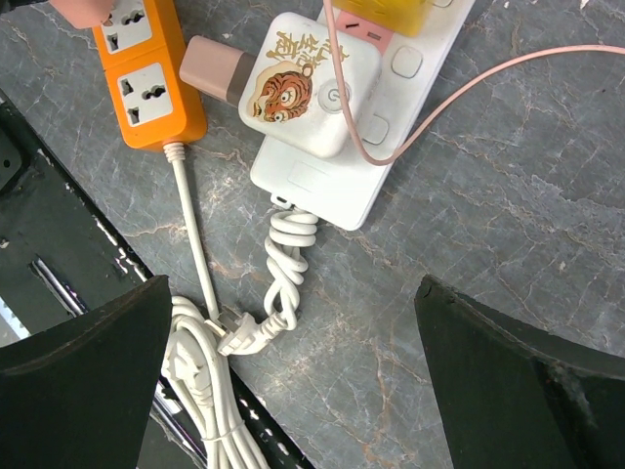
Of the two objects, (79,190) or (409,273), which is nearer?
(409,273)

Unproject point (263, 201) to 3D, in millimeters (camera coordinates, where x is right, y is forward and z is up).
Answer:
(-35, 299, 23)

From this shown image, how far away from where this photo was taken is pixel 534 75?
261 millimetres

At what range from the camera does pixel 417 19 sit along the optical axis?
0.738ft

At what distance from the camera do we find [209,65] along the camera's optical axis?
0.221 m

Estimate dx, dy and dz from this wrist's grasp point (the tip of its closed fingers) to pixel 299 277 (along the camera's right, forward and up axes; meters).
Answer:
(-0.002, 0.130, -0.011)

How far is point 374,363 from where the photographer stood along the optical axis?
0.299 m

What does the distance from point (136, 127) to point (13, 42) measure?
14.5 cm

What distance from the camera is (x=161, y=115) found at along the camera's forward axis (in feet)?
0.889

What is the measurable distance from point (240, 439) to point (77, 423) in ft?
0.810

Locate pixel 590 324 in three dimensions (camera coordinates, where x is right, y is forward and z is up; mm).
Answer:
(176, 272, -57)

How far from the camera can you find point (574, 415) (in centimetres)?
6.6

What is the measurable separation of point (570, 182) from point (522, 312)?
0.285 ft

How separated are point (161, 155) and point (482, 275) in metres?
0.240

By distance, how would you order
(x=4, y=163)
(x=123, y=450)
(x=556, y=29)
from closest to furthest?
1. (x=123, y=450)
2. (x=556, y=29)
3. (x=4, y=163)

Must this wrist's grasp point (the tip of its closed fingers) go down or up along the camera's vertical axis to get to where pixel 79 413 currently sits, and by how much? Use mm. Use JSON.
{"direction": "down", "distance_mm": 19}

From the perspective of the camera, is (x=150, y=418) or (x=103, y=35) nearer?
(x=103, y=35)

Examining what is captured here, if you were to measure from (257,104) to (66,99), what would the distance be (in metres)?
0.202

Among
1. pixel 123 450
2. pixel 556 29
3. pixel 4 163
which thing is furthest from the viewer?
pixel 4 163

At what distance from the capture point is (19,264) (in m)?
0.333

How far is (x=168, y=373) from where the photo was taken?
0.288 m

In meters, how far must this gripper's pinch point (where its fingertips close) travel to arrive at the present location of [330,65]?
0.105

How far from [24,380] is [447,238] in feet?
0.835

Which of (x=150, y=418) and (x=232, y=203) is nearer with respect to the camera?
(x=232, y=203)

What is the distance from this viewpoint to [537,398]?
0.250 ft

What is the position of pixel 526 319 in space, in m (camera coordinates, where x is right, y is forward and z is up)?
(0.139, 0.278, -0.055)

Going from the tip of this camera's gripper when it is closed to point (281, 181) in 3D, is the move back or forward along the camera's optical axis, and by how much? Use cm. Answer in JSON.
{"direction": "forward", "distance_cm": 11.5}
